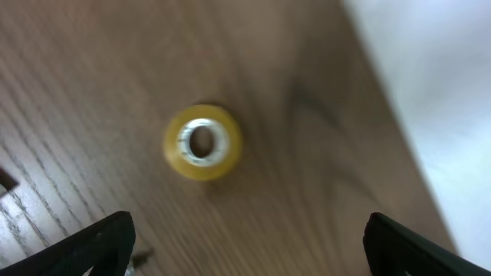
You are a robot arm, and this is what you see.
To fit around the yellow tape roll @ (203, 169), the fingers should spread 5.8 cm.
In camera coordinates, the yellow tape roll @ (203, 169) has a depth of 18.7 cm.
